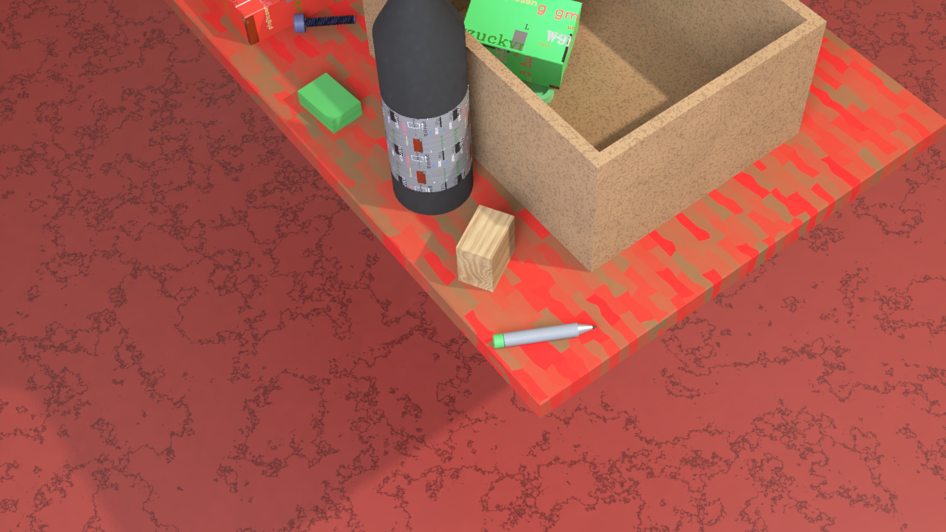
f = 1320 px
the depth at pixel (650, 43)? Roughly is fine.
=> 1.5 m
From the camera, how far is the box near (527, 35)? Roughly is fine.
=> 1.4 m
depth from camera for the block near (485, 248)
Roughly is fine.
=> 1.3 m
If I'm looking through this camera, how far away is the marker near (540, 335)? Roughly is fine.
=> 1.3 m
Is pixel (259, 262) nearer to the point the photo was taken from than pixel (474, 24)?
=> no
